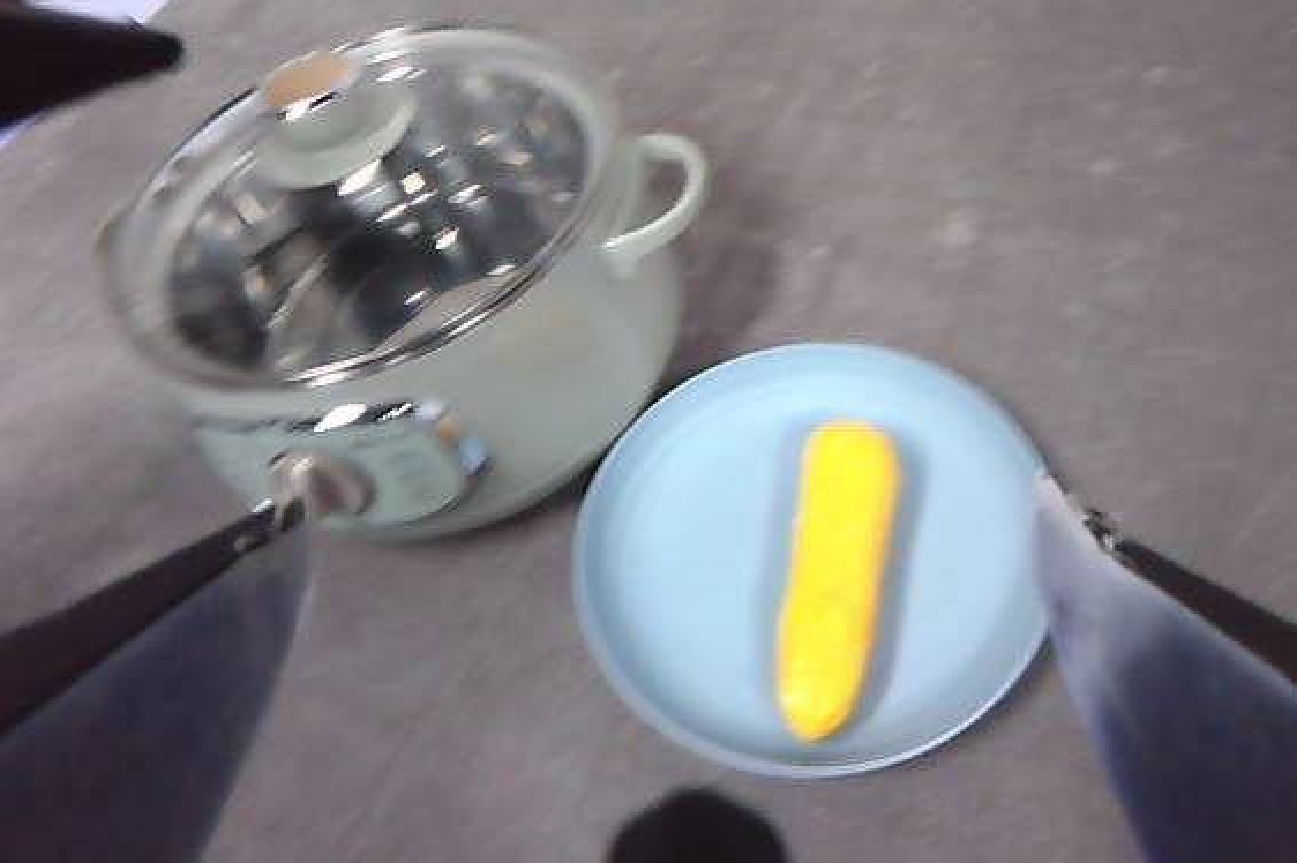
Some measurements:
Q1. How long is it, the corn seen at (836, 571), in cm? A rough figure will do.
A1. 13 cm.

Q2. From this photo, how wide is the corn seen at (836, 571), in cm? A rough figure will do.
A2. Maybe 4 cm.

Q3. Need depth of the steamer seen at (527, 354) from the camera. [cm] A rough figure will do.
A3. 42 cm, roughly.

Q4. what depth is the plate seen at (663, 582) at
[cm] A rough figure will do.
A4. Somewhere near 45 cm.

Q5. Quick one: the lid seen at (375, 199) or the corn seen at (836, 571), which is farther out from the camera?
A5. Farther: the lid

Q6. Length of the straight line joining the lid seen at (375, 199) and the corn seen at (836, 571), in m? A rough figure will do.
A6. ~0.32 m

